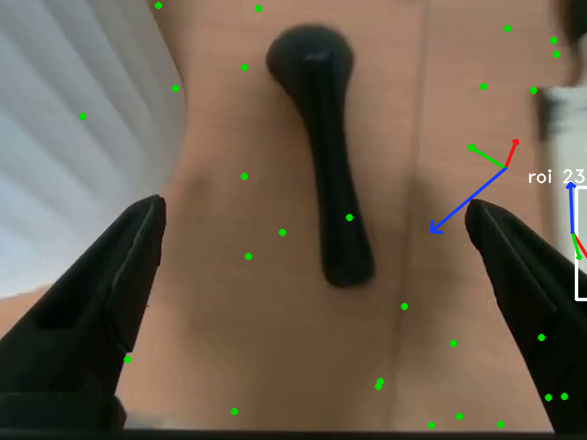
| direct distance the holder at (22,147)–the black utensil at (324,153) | 0.12 meters |
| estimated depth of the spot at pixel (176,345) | 0.16 meters |
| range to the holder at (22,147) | 0.14 meters |
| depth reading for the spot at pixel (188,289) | 0.17 meters |
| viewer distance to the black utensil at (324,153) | 0.19 meters |
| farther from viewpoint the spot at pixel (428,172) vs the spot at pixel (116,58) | the spot at pixel (428,172) |
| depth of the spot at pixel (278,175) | 0.20 meters |
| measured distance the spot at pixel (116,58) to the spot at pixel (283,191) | 0.09 meters |
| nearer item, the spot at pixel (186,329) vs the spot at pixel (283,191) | the spot at pixel (186,329) |
